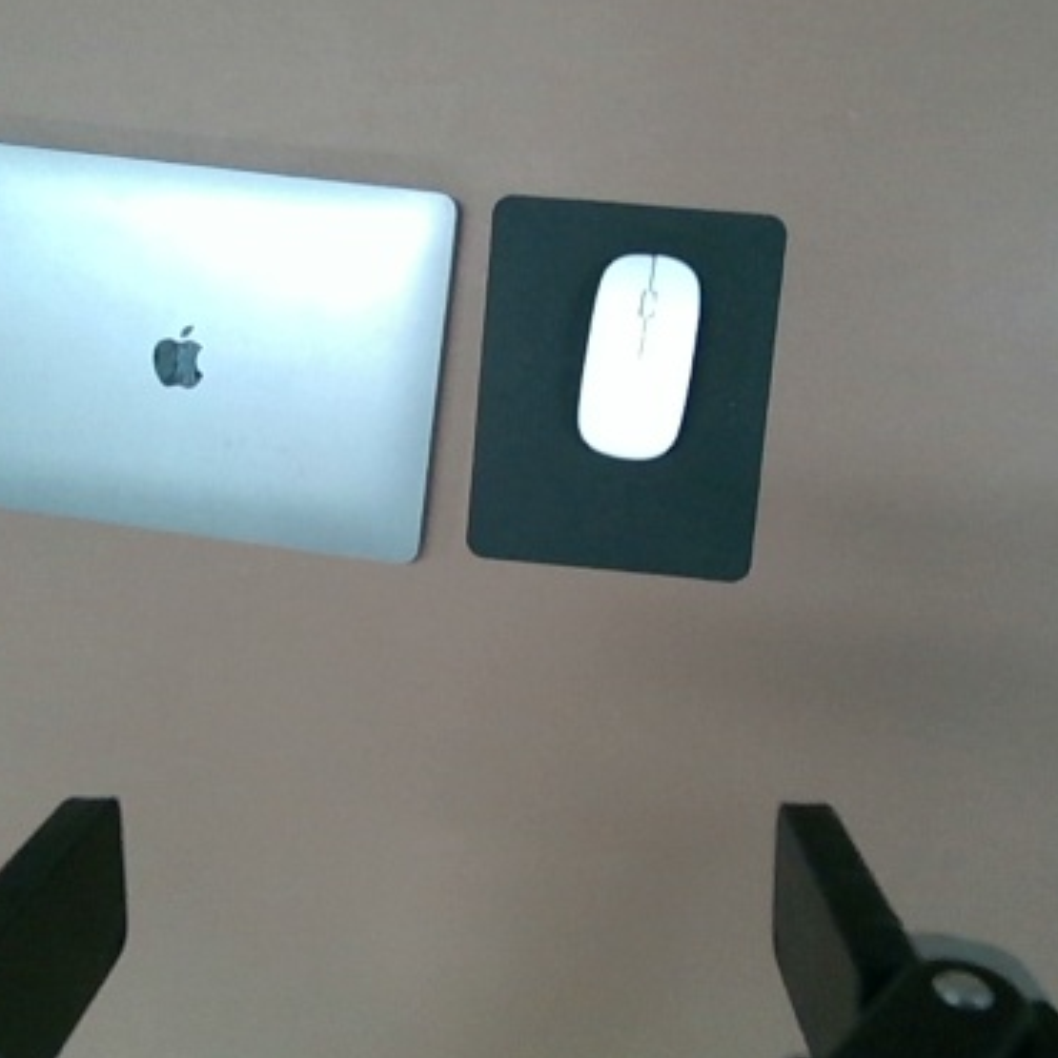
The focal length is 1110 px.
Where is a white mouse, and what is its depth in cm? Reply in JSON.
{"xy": [644, 315], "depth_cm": 61.5}
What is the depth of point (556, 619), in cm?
64.8
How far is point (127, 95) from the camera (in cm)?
62.8
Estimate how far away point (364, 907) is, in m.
0.675
